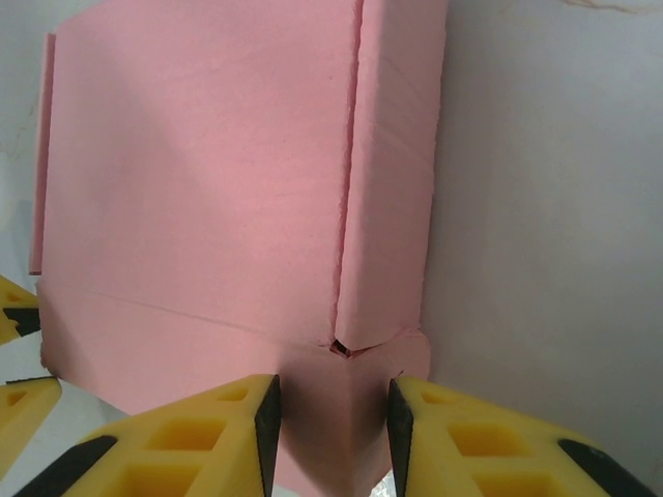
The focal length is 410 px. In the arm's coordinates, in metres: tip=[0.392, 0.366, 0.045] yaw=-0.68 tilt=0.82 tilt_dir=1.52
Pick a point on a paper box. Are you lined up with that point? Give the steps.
Paper box: at (388, 186)
Where the gripper would land if lowered straight down: (335, 393)
Error right in the image ≈ 0.016 m
Error up in the image ≈ 0.046 m
Image right, in the arm's axes = (cos(yaw), sin(yaw)) = (cos(-0.68), sin(-0.68)) = (0.778, -0.629)
Image up, in the arm's axes = (-sin(yaw), cos(yaw)) = (0.629, 0.778)
Move = error right × image right + error up × image up = 0.016 × (0.778, -0.629) + 0.046 × (0.629, 0.778) = (0.041, 0.026) m
Target = tip + move = (0.392, 0.366) + (0.041, 0.026) = (0.433, 0.392) m
Length of the move = √(0.041² + 0.026²) = 0.049 m
Lined up (within 0.02 m)? 0.049 ≥ 0.02, so no
